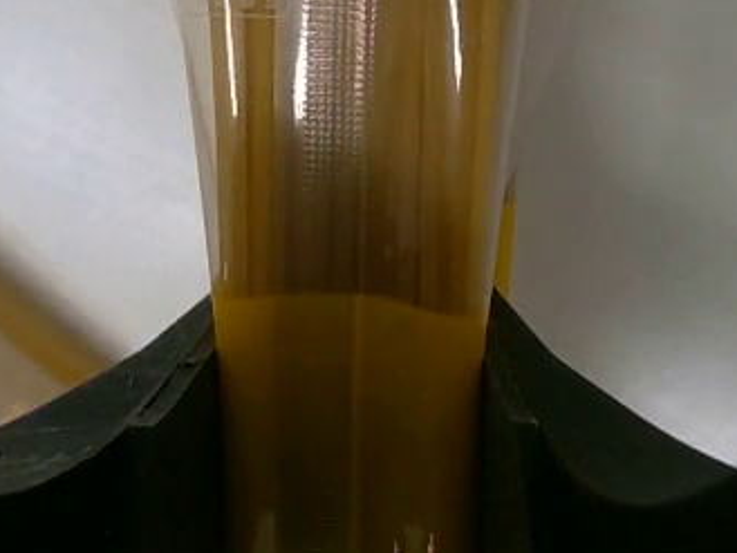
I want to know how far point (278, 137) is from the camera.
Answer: 9.9cm.
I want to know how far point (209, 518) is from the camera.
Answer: 10.7cm.
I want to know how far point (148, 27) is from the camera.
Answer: 15.0cm.
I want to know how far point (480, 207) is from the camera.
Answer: 10.2cm.
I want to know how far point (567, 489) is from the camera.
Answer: 6.2cm.
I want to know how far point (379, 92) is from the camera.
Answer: 9.7cm.
